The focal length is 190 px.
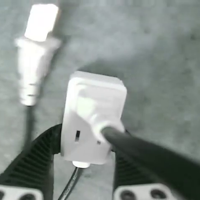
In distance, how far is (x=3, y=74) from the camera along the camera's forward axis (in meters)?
0.12

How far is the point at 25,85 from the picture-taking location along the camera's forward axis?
0.403 ft

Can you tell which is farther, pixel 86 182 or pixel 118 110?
pixel 86 182

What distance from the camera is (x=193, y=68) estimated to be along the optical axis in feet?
0.41

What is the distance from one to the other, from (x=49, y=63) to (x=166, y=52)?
0.244 feet

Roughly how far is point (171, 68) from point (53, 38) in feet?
0.25

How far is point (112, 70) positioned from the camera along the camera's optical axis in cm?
12.3

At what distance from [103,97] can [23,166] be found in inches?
1.97

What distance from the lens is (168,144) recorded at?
139mm

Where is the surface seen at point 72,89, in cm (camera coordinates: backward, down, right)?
(-9.8, -0.5, -1.4)

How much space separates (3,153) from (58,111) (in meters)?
0.06

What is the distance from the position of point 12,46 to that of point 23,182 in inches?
3.20

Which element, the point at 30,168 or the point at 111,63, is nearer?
the point at 30,168

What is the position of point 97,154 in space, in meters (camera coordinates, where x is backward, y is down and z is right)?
(-0.110, 0.031, -0.001)

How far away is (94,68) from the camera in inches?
4.81

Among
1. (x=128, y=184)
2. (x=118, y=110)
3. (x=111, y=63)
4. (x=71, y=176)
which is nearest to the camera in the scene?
(x=128, y=184)

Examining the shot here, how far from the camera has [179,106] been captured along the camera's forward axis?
0.13m

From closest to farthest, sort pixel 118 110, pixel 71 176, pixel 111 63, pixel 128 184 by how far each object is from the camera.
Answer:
1. pixel 128 184
2. pixel 118 110
3. pixel 111 63
4. pixel 71 176

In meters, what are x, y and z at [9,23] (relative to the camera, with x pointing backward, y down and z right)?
(-0.112, -0.047, -0.055)

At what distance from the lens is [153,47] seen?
12.0 cm

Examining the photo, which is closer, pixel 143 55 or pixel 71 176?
pixel 143 55

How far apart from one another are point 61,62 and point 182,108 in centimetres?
8.6

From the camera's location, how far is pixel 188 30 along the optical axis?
11.8 centimetres
